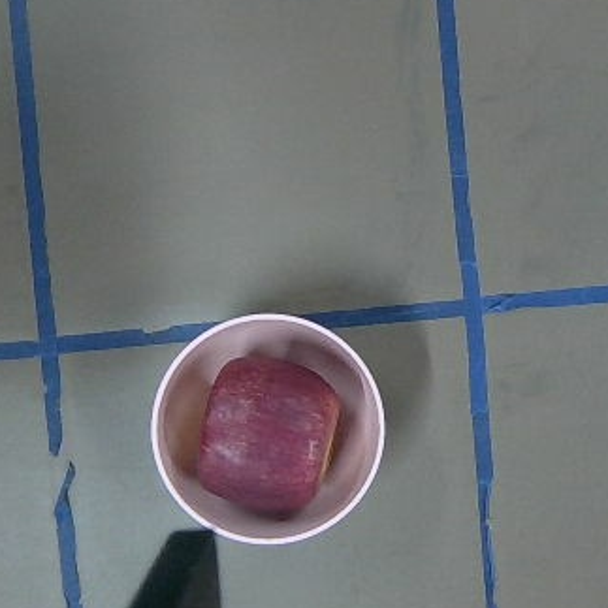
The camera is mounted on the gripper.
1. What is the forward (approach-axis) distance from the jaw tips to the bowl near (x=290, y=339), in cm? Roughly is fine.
32cm
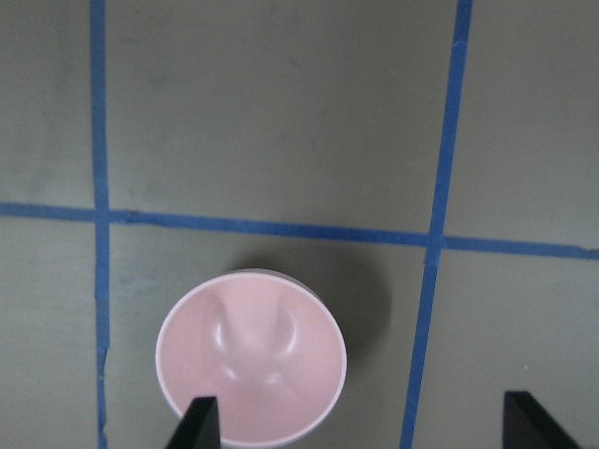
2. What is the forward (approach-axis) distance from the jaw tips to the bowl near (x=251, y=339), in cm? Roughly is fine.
18cm
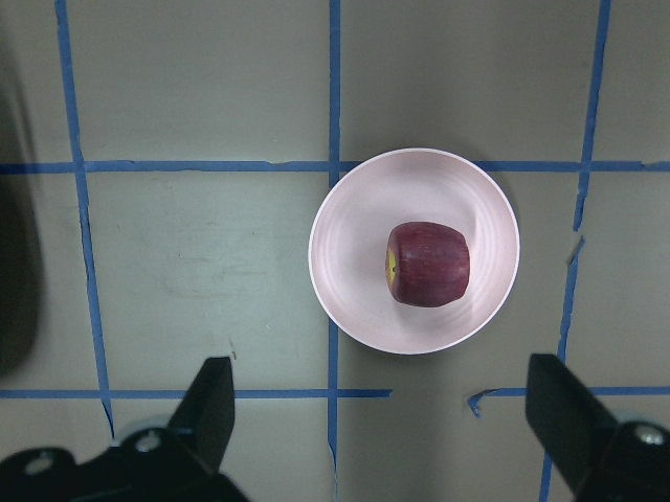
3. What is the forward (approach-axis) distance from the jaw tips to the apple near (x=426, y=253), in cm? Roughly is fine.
25cm
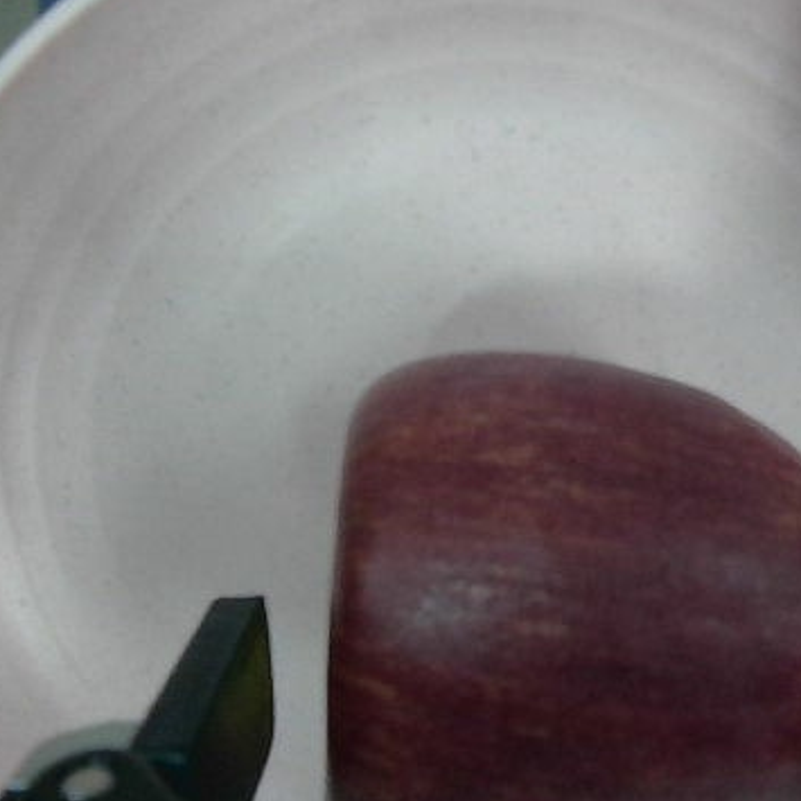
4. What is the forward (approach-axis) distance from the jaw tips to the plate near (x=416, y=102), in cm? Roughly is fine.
2cm
